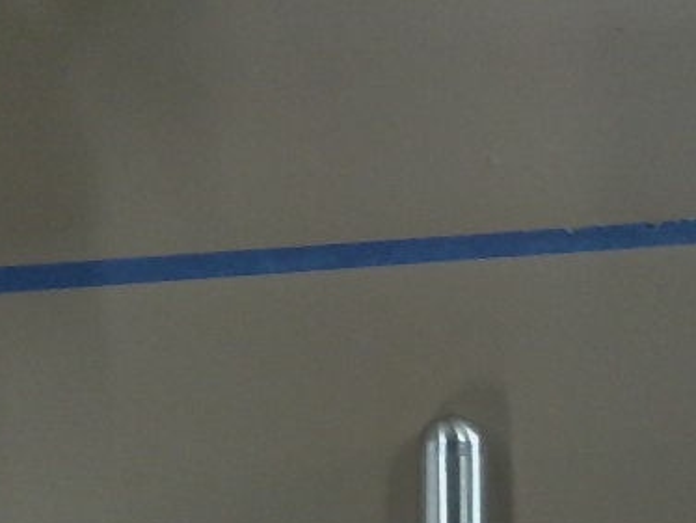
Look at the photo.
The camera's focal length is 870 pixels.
pixel (200, 166) z-depth = 32 cm
pixel (495, 469) depth (from camera) = 32 cm
camera depth of pixel (309, 494) = 32 cm
depth at pixel (596, 414) = 32 cm
distance from camera to pixel (280, 436) = 32 cm
depth reading for pixel (618, 222) = 33 cm
camera depth of pixel (181, 471) = 32 cm
pixel (596, 414) → pixel (618, 222) length = 7 cm
